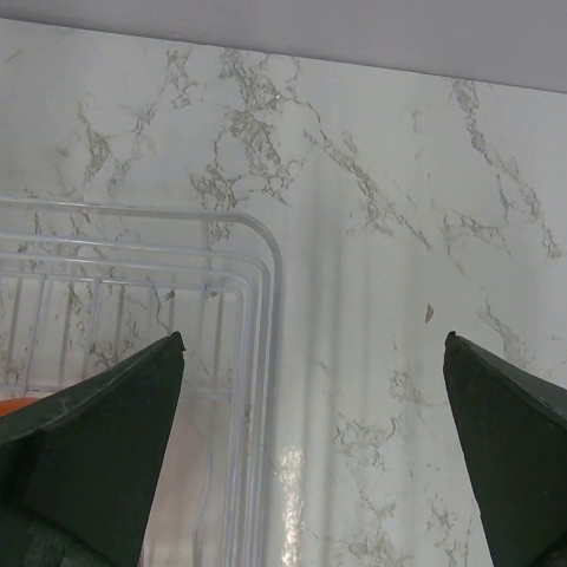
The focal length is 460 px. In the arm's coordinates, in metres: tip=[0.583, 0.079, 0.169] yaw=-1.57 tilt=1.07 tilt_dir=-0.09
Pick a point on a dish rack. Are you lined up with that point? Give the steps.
Dish rack: pixel (58, 289)
Where the gripper would land if lowered vertically: (278, 363)
Gap right in the picture ≈ -0.133 m
Gap up in the picture ≈ 0.045 m
Picture right, in the arm's axes = (cos(yaw), sin(yaw)) = (cos(-1.57), sin(-1.57)) = (0.001, -1.000)
Picture up, in the arm's axes = (-sin(yaw), cos(yaw)) = (1.000, 0.001)
Move = gap right × picture right + gap up × picture up = -0.133 × (0.001, -1.000) + 0.045 × (1.000, 0.001) = (0.045, 0.133) m
New position = tip + move = (0.583, 0.079) + (0.045, 0.133) = (0.628, 0.212) m
Length of the move = √(0.045² + 0.133²) = 0.140 m
Lined up (within 0.02 m)? 0.140 ≥ 0.02, so no
